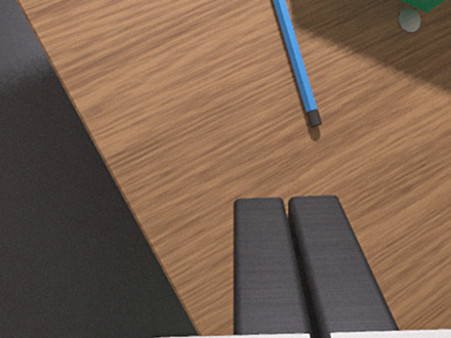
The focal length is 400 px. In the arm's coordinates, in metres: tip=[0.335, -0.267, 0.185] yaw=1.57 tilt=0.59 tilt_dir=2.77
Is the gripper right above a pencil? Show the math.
Pencil: at (297, 64)
Going straight down, the gripper lands at: (187, 211)
Offset right in the image ≈ 0.097 m
Offset up in the image ≈ 0.121 m
Image right, in the arm's axes = (cos(yaw), sin(yaw)) = (cos(1.57), sin(1.57)) = (0.001, 1.000)
Image up, in the arm's axes = (-sin(yaw), cos(yaw)) = (-1.000, 0.001)
Move = offset right * image right + offset up * image up = 0.097 * (0.001, 1.000) + 0.121 * (-1.000, 0.001) = (-0.121, 0.097) m
Goal = tip + move = (0.335, -0.267) + (-0.121, 0.097) = (0.214, -0.170) m
Distance to move = sqrt((-0.121)^2 + 0.097^2) = 0.155 m
Lined up (within 0.02 m)? 0.155 >= 0.02, so no
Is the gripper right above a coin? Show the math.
Coin: at (409, 19)
Going straight down, the gripper lands at: (187, 211)
Offset right in the image ≈ 0.213 m
Offset up in the image ≈ 0.170 m
Image right, in the arm's axes = (cos(yaw), sin(yaw)) = (cos(1.57), sin(1.57)) = (0.001, 1.000)
Image up, in the arm's axes = (-sin(yaw), cos(yaw)) = (-1.000, 0.001)
Move = offset right * image right + offset up * image up = 0.213 * (0.001, 1.000) + 0.170 * (-1.000, 0.001) = (-0.170, 0.213) m
Goal = tip + move = (0.335, -0.267) + (-0.170, 0.213) = (0.165, -0.054) m
Distance to move = sqrt((-0.170)^2 + 0.213^2) = 0.273 m
Lined up (within 0.02 m)? 0.273 >= 0.02, so no
